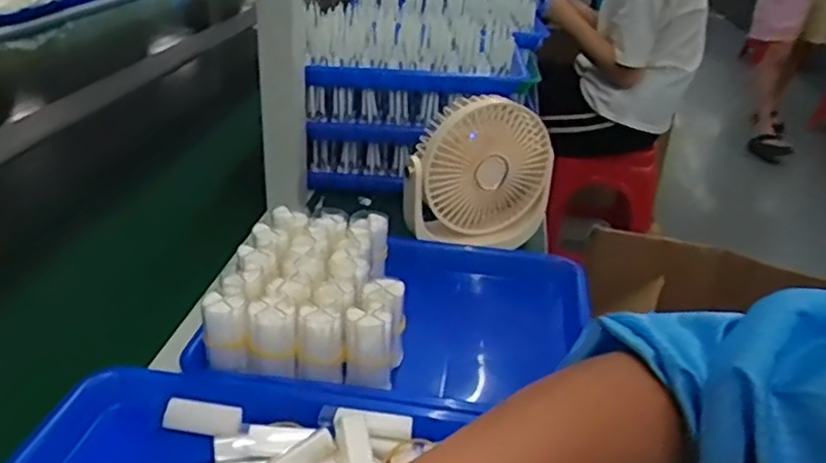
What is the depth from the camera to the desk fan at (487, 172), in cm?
74.0
